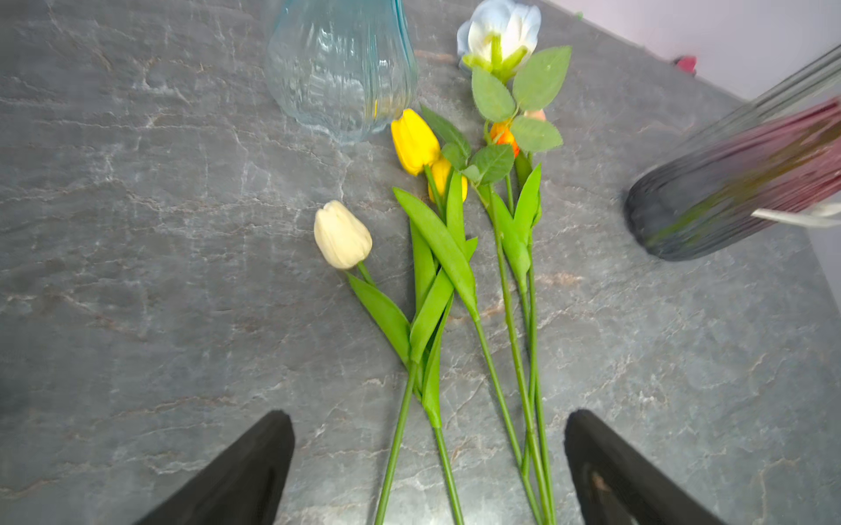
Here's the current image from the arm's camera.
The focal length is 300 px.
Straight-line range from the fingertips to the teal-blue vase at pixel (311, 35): 20.8cm.
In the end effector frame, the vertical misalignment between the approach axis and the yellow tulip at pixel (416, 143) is 6.0cm up.
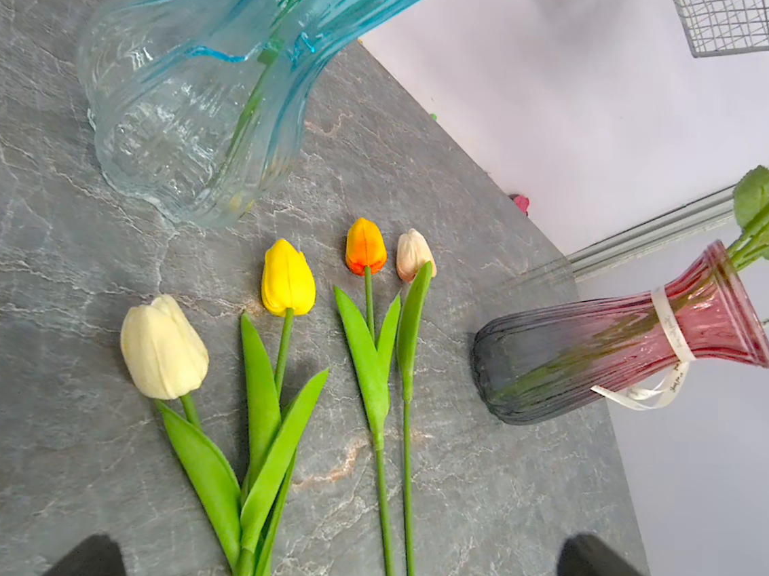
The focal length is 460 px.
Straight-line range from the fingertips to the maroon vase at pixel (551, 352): 38.0cm.
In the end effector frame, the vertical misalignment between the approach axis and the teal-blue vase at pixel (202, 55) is 8.7cm up.
